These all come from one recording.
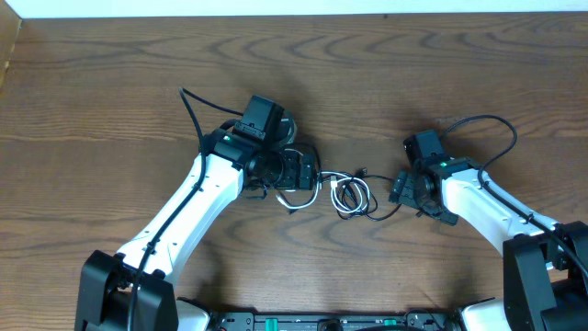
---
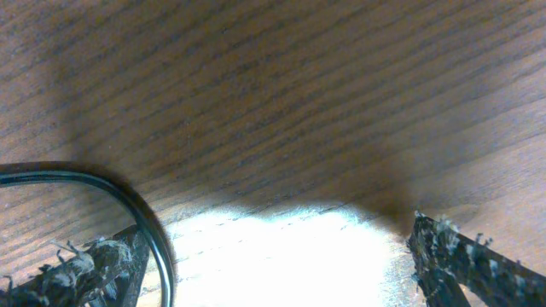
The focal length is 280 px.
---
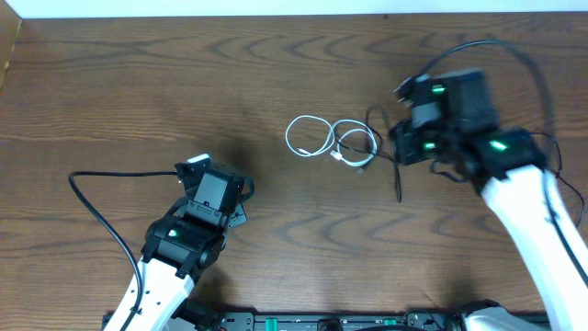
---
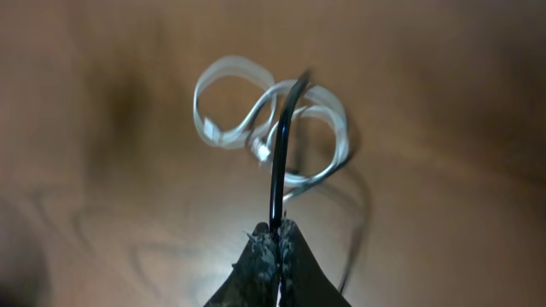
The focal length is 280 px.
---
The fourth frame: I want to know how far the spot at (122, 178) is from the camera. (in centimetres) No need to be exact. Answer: about 38cm
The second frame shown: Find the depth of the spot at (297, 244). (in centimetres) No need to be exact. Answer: about 10cm
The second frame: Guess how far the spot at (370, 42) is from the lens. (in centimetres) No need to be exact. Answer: about 8cm
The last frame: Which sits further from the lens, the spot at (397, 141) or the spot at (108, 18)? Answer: the spot at (108, 18)
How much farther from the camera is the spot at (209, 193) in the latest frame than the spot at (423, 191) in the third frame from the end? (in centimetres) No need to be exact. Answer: 25cm
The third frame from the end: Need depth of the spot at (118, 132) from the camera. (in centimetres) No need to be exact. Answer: about 8cm
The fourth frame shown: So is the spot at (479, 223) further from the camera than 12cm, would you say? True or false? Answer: true
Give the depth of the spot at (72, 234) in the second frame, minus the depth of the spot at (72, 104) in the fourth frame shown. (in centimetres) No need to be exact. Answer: -33cm
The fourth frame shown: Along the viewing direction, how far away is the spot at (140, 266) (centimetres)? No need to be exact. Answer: about 35cm
